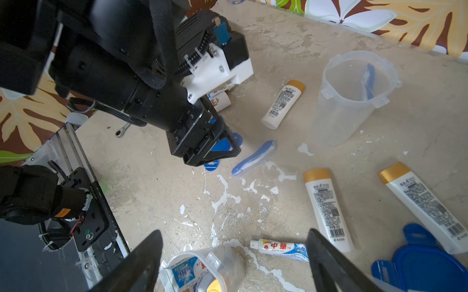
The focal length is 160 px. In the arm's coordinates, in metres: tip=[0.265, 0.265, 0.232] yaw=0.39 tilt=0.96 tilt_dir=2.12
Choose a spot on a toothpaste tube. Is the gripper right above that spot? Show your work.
Toothpaste tube: at (293, 250)
Where the gripper would land: (261, 237)
Offset right in the image ≈ 0.050 m
Offset up in the image ≈ -0.016 m
Image right, in the arm's axes = (cos(yaw), sin(yaw)) = (cos(0.39), sin(0.39)) = (0.925, 0.380)
Image up, in the arm's axes = (-sin(yaw), cos(yaw)) = (-0.380, 0.925)
Move = offset right * image right + offset up * image up = 0.050 * (0.925, 0.380) + (-0.016) * (-0.380, 0.925) = (0.052, 0.004) m
New position = tip + move = (0.265, 0.265) + (0.052, 0.004) = (0.317, 0.269) m
Length of the move = sqrt(0.052^2 + 0.004^2) = 0.052 m
Lined up (within 0.02 m)? 0.052 >= 0.02, so no
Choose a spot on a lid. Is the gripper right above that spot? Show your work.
Lid: at (421, 268)
Where the gripper would land: (261, 237)
Offset right in the image ≈ 0.215 m
Offset up in the image ≈ -0.033 m
Image right, in the arm's axes = (cos(yaw), sin(yaw)) = (cos(0.39), sin(0.39)) = (0.925, 0.380)
Image up, in the arm's axes = (-sin(yaw), cos(yaw)) = (-0.380, 0.925)
Move = offset right * image right + offset up * image up = 0.215 * (0.925, 0.380) + (-0.033) * (-0.380, 0.925) = (0.211, 0.051) m
New position = tip + move = (0.265, 0.265) + (0.211, 0.051) = (0.476, 0.316) m
Length of the move = sqrt(0.211^2 + 0.051^2) = 0.217 m
Lined up (within 0.02 m)? 0.217 >= 0.02, so no
